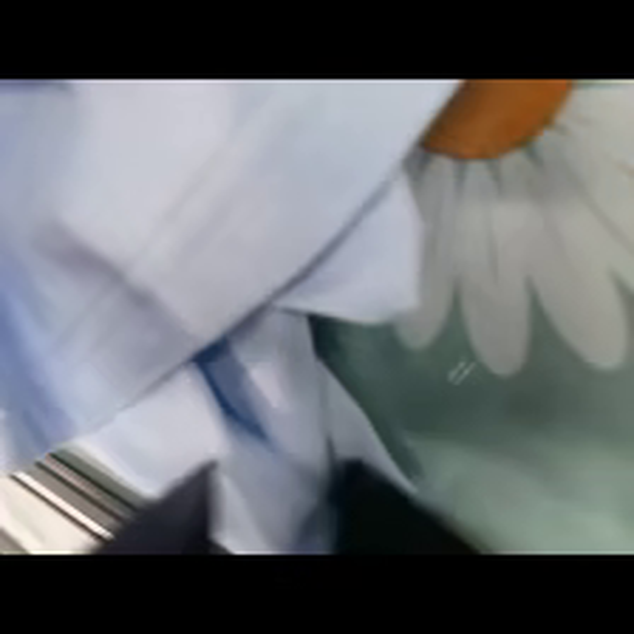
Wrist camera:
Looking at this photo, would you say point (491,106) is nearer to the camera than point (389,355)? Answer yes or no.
yes
